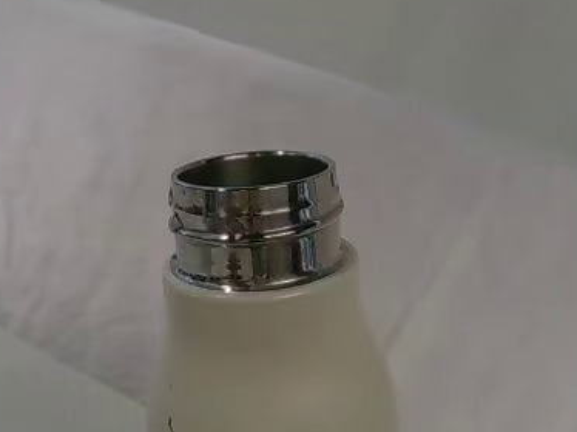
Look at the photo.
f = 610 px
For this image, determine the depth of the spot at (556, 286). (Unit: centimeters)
Roughly 46.6 cm

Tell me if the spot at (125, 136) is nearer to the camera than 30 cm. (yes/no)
No

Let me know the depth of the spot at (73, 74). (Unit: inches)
Roughly 23.7 in

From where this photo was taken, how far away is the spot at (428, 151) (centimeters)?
Roughly 49.5 cm

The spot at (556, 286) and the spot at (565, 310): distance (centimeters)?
Roughly 2.0 cm

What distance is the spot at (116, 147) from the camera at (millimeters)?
Roughly 587 mm

